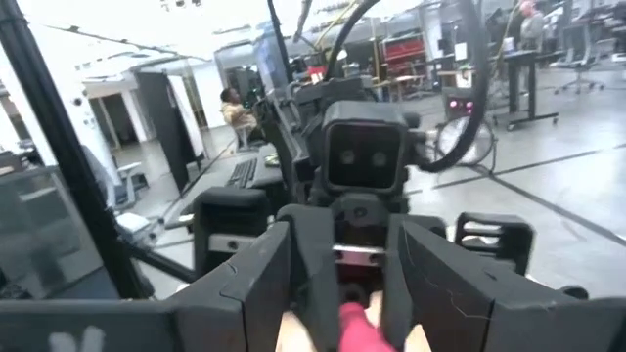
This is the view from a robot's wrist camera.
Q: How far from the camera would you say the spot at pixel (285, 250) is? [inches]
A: 3.6
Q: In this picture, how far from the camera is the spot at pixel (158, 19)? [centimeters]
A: 440.8
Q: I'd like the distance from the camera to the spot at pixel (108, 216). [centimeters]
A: 56.2
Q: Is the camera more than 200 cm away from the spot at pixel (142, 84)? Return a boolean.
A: true
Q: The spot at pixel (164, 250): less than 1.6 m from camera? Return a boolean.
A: false
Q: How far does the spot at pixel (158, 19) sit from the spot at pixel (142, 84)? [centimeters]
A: 134.6
